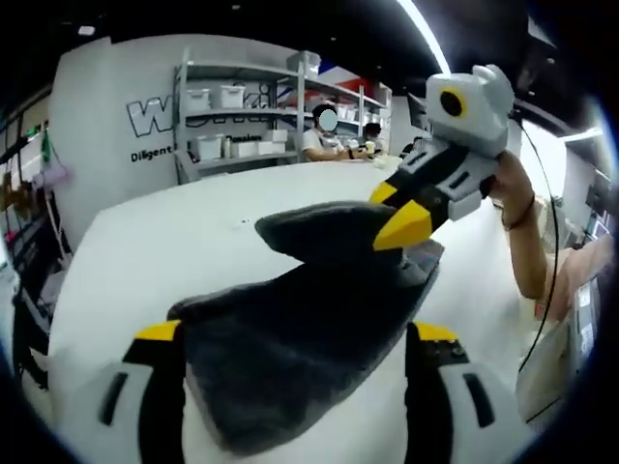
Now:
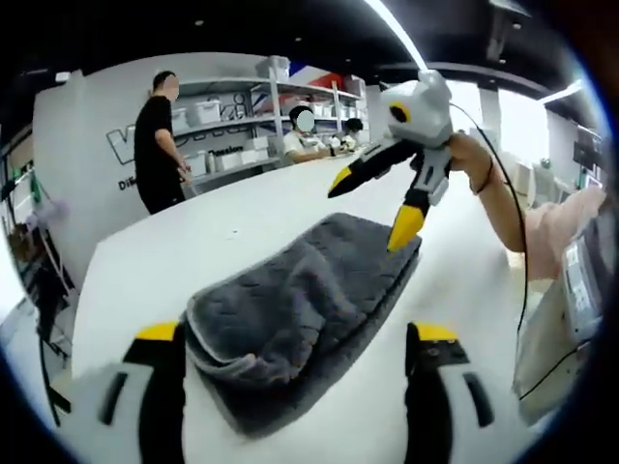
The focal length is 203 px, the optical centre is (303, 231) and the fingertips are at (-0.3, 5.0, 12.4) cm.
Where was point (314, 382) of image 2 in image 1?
[313, 405]
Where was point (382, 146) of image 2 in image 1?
[427, 155]
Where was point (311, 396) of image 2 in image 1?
[308, 418]
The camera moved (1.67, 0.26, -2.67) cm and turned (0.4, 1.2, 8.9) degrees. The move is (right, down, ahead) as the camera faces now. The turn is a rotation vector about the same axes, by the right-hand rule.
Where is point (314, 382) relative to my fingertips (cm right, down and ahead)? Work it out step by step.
In image 1: (313, 405)
Lens distortion: too large to triangulate
Depth ≈ 14.2 cm
Right of the camera ≈ 1.0 cm
Down from the camera ≈ 13.3 cm
Offset = (right, down, depth) - fingertips = (1.0, 13.3, 14.2) - (-0.3, 5.0, 12.4) = (1.3, 8.3, 1.8) cm
Between the fingers? no
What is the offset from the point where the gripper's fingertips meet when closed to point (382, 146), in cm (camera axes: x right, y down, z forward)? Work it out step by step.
In image 1: (427, 155)
Lens distortion: too large to triangulate
Depth ≈ 23.8 cm
Right of the camera ≈ 10.4 cm
Down from the camera ≈ -11.2 cm
Offset = (right, down, depth) - fingertips = (10.4, -11.2, 23.8) - (-0.3, 5.0, 12.4) = (10.7, -16.2, 11.4) cm
Between the fingers? no
